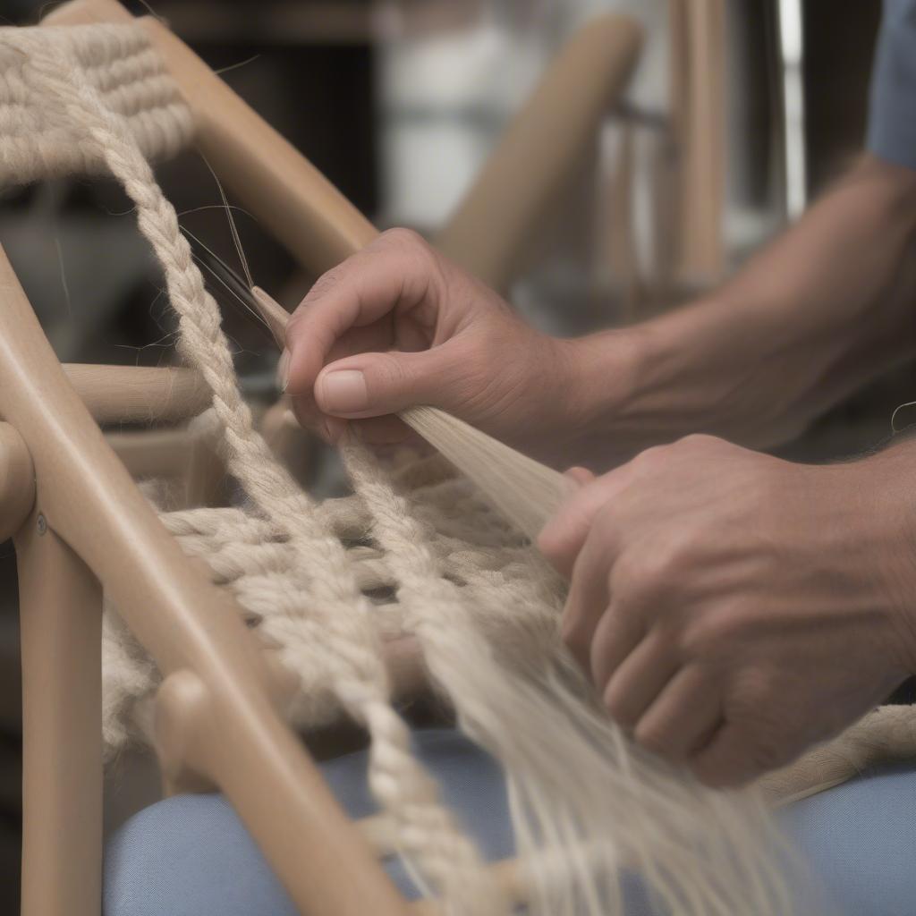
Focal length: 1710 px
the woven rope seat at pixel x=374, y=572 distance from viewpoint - 849 millimeters
